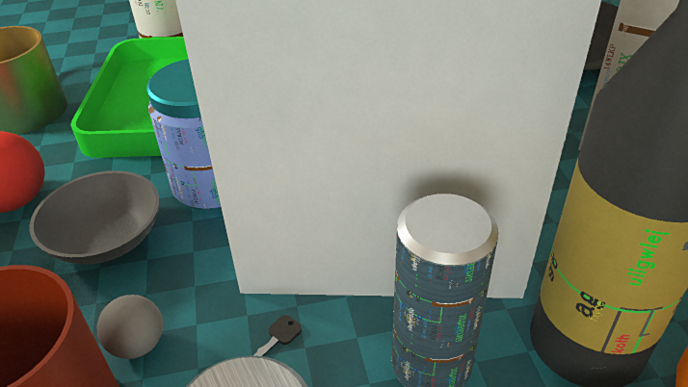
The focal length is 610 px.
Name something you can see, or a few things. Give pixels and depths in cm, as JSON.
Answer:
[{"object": "key", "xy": [280, 333], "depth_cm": 43.1}, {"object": "ball", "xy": [129, 326], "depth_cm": 39.6}]

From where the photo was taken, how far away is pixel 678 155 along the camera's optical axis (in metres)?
0.274

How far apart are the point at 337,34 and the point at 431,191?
4.78 inches

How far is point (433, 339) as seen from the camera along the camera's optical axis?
34.9 cm

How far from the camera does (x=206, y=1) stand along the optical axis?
30.8cm

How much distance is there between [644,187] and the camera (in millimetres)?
290

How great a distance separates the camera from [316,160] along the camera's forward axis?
374 mm

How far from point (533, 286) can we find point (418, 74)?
21.1 cm

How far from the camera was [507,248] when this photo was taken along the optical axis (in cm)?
41.8

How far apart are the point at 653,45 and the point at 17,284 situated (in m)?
0.363

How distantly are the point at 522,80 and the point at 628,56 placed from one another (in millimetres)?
227

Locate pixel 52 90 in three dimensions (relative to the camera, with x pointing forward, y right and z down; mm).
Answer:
(633, -303, -107)

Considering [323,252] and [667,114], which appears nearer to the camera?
[667,114]

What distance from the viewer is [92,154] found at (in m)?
0.592

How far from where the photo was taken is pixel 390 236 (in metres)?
0.415

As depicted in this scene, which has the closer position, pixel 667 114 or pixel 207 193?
pixel 667 114

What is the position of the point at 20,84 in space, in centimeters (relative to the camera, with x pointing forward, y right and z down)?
(59.9, -31.8, -10.8)

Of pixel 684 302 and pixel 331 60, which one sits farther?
pixel 684 302
